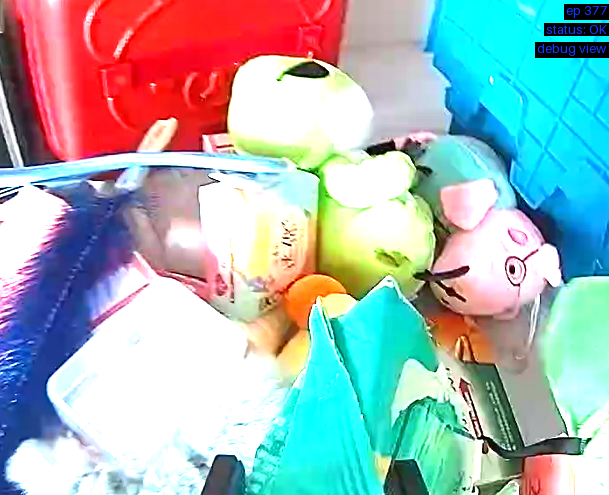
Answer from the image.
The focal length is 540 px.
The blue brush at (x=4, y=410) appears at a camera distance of 233 millimetres.
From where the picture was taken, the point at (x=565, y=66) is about 367 millimetres away.
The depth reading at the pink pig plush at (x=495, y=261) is 407 millimetres.
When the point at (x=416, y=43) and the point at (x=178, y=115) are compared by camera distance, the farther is the point at (x=416, y=43).
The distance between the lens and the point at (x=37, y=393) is 241 millimetres.
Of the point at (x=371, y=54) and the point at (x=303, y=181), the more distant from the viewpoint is the point at (x=371, y=54).
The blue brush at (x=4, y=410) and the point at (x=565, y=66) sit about 438 millimetres from each other.
